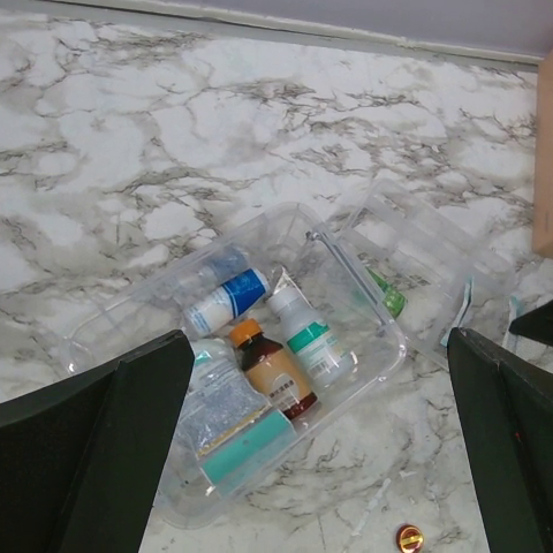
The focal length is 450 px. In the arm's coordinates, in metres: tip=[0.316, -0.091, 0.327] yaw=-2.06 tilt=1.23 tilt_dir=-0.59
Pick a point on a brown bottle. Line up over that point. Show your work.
Brown bottle: at (269, 365)
Spot straight below the gripper: (251, 403)
Gap right in the picture ≈ 0.014 m
Gap up in the picture ≈ 0.033 m
Picture right, in the arm's axes = (cos(yaw), sin(yaw)) = (cos(-2.06), sin(-2.06)) = (-0.470, -0.883)
Picture up, in the arm's axes = (-sin(yaw), cos(yaw)) = (0.883, -0.470)
Move = gap right · picture right + gap up · picture up = 0.014 · (-0.470, -0.883) + 0.033 · (0.883, -0.470) = (0.023, -0.028) m
Goal = tip + move = (0.316, -0.091) + (0.023, -0.028) = (0.339, -0.119) m
Distance to move = √(0.023² + (-0.028)²) = 0.036 m
Lined up to begin with (within 0.02 m)? 0.036 ≥ 0.02, so no
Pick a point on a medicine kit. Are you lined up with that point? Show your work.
Medicine kit: at (298, 313)
Spot straight below the gripper: (251, 403)
Gap right in the picture ≈ 0.041 m
Gap up in the picture ≈ 0.083 m
Picture right, in the arm's axes = (cos(yaw), sin(yaw)) = (cos(-2.06), sin(-2.06)) = (-0.470, -0.883)
Picture up, in the arm's axes = (-sin(yaw), cos(yaw)) = (0.883, -0.470)
Move = gap right · picture right + gap up · picture up = 0.041 · (-0.470, -0.883) + 0.083 · (0.883, -0.470) = (0.054, -0.075) m
Goal = tip + move = (0.316, -0.091) + (0.054, -0.075) = (0.370, -0.166) m
Distance to move = √(0.054² + (-0.075)²) = 0.092 m
Lined up (within 0.02 m)? 0.092 ≥ 0.02, so no
